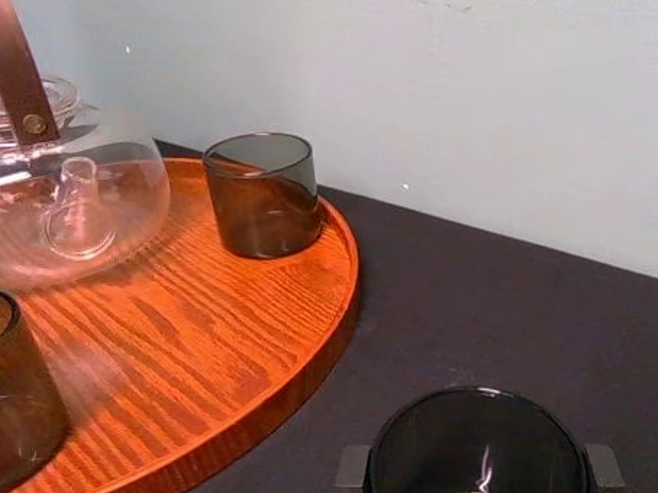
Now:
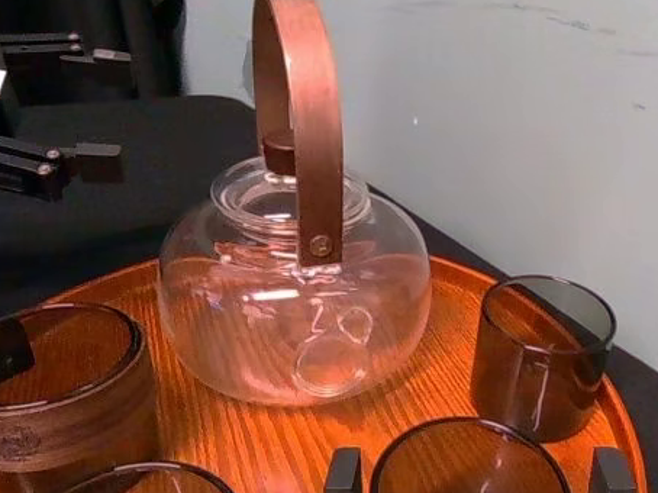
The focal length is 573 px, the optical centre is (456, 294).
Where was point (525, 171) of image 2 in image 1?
[234, 68]
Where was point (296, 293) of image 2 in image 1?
[27, 174]
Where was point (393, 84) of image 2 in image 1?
[91, 16]
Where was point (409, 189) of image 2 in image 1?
[142, 116]
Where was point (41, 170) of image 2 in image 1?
out of view
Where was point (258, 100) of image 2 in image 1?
out of view
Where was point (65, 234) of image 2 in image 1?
out of view
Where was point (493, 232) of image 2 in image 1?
[227, 132]
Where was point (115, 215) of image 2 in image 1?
out of view
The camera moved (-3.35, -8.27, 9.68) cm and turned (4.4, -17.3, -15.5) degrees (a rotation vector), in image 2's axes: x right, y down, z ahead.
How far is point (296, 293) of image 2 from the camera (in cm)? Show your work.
In image 1: (27, 174)
Lens distortion: small
Corrected for the turn = (27, 174) rotated by (-4.4, 17.3, 15.5) degrees = (288, 161)
Parallax in y = 161 - 293 = -132 px
Pixels from centre = 161 - 294 = -133 px
Depth = (focal length × move down - pixels from centre × move ahead) / parallax = (573 × (-8.27) - (-133) × 9.68) / (-132) = (-4738.71 - (-1287.44)) / (-132) = -3451.27 / (-132) = 26.1 cm
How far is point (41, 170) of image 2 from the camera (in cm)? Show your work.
In image 1: out of view, so can't triangulate
Depth by eye ≈ 25.2 cm
